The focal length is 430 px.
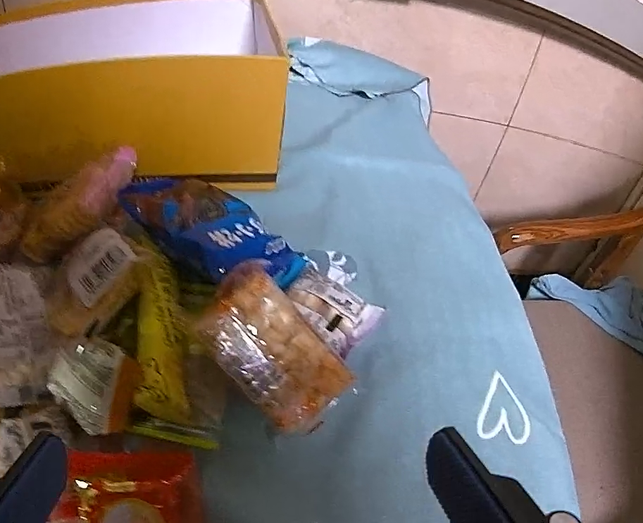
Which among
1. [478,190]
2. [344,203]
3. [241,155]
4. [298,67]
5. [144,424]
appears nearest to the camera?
[144,424]

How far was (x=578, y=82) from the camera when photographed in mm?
645

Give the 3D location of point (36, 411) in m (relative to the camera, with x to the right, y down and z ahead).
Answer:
(-0.152, 0.079, 0.187)

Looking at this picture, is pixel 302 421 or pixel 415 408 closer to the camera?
pixel 302 421

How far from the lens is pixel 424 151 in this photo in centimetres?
43.7

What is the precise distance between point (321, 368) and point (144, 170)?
21.3 cm

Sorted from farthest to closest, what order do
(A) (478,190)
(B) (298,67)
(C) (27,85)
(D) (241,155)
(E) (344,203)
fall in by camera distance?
(A) (478,190) > (B) (298,67) > (E) (344,203) > (D) (241,155) > (C) (27,85)

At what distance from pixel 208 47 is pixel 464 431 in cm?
46.8

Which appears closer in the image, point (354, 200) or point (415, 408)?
point (415, 408)

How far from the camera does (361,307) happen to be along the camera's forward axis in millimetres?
276

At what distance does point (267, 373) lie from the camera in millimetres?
205

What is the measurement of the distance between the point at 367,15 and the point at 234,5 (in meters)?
0.21

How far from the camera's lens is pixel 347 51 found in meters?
0.53

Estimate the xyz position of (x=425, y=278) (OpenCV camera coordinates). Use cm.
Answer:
(7.8, 1.2, 31.7)

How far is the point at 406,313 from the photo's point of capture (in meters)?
0.29

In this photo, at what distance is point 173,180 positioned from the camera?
0.974 feet

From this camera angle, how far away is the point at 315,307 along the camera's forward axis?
0.26 metres

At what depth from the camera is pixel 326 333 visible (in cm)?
25.6

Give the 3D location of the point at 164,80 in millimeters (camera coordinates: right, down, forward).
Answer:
(-101, -126, 262)

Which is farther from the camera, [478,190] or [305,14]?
[478,190]

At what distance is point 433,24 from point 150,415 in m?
0.62

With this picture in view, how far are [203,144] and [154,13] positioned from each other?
9.38 inches

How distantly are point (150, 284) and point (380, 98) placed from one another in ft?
1.24
